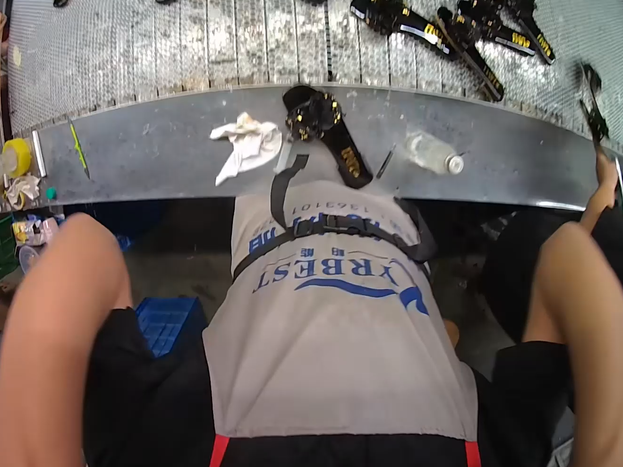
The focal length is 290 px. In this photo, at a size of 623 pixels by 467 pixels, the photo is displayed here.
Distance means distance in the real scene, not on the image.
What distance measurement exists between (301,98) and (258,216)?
10.46 inches

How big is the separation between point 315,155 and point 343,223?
339 mm

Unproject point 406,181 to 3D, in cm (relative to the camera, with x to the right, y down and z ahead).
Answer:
(22.0, -11.7, 63.1)

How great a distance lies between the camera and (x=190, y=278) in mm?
1634

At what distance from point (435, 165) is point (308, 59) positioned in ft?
1.116

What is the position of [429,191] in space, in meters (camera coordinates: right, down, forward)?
(0.283, -0.099, 0.642)

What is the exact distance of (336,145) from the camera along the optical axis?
56.6 centimetres

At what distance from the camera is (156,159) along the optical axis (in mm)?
589

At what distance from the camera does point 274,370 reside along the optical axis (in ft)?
0.617

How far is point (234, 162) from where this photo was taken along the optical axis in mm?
592

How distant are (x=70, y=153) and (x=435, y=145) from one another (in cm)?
88.6

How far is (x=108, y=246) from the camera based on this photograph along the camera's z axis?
19.5 cm

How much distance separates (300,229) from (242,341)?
154 millimetres

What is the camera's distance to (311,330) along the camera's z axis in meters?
0.214

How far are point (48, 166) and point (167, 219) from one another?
82.3 cm

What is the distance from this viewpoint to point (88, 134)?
55.1 cm

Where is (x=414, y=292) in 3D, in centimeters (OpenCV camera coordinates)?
(10.1, 5.6, 26.7)

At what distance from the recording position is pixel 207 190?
2.064 ft
